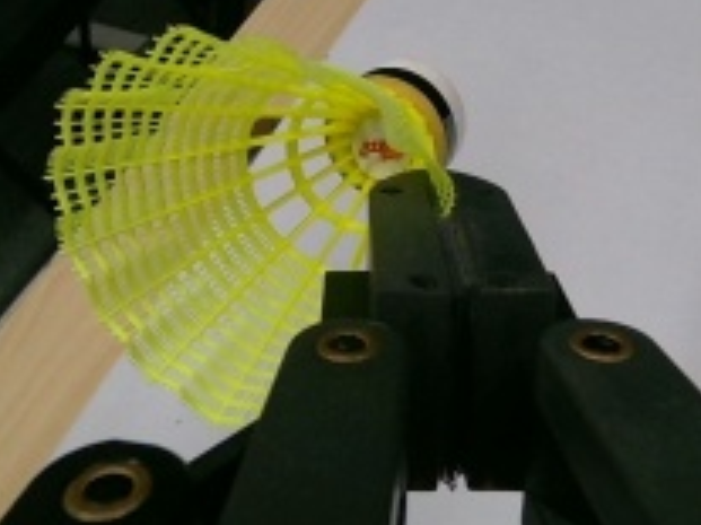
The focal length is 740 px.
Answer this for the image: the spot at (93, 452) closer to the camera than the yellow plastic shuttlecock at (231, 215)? Yes
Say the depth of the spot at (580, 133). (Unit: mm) ~387 mm
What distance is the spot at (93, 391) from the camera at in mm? ~392 mm
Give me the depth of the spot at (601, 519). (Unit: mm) ~64 mm
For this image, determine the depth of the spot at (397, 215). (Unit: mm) ~109 mm
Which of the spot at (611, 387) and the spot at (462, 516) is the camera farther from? The spot at (462, 516)
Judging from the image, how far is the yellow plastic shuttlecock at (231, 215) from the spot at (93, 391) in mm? ~262 mm
